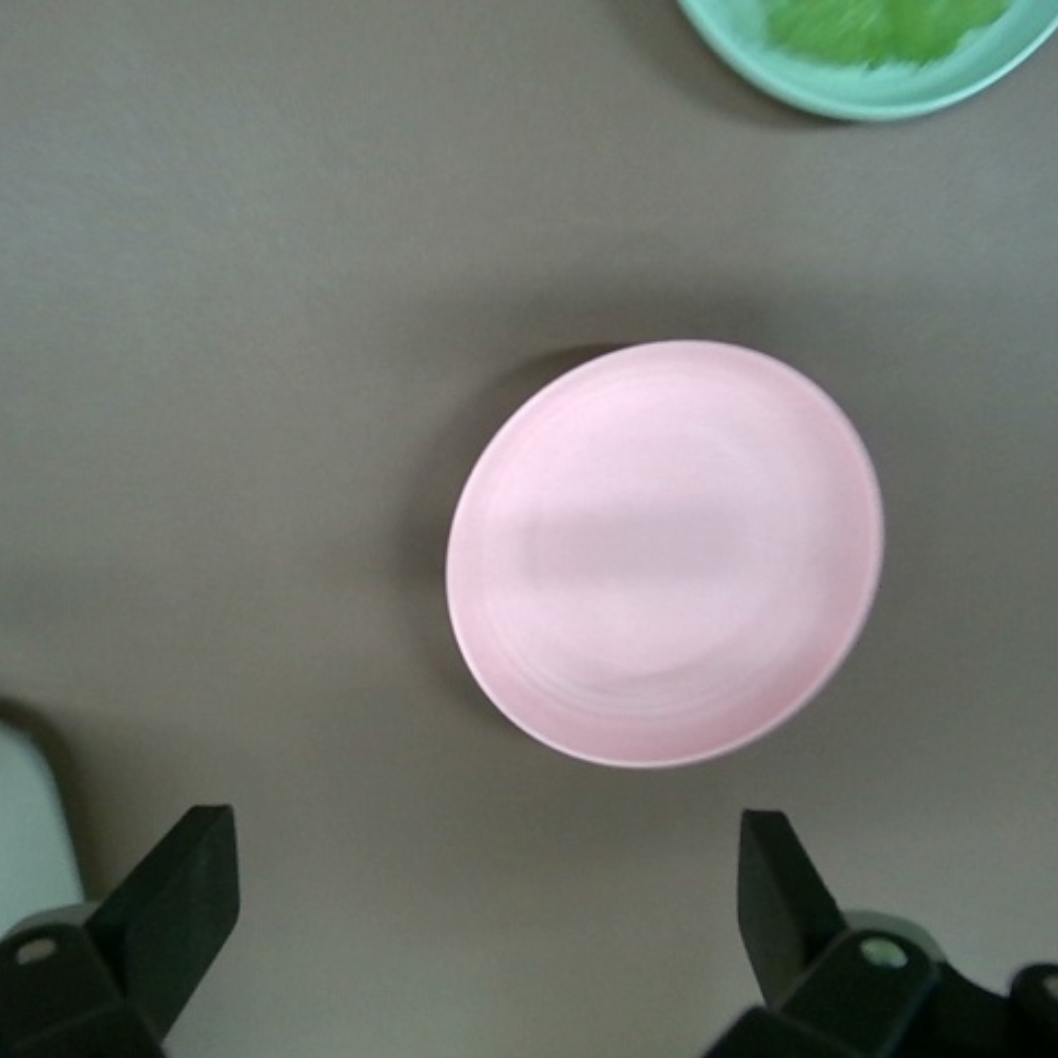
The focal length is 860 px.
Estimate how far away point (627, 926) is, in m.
0.468
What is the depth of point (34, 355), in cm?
33.9
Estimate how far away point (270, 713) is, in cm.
40.0
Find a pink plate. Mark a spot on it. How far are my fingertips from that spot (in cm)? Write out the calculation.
Where the fingertips would meet: pixel (486, 861), depth ≈ 16.4 cm
Pink plate: pixel (662, 563), depth ≈ 40.1 cm
Ahead = object depth - fingertip depth = 40.1 - 16.4 = 23.7 cm
Right of the fingertips ≈ 6.7 cm
Down from the fingertips ≈ -5.1 cm
Straight-line distance = sqrt(ahead^2 + right^2 + down^2) = sqrt(23.7^2 + 6.7^2 + (-5.1)^2) = 25.2 cm
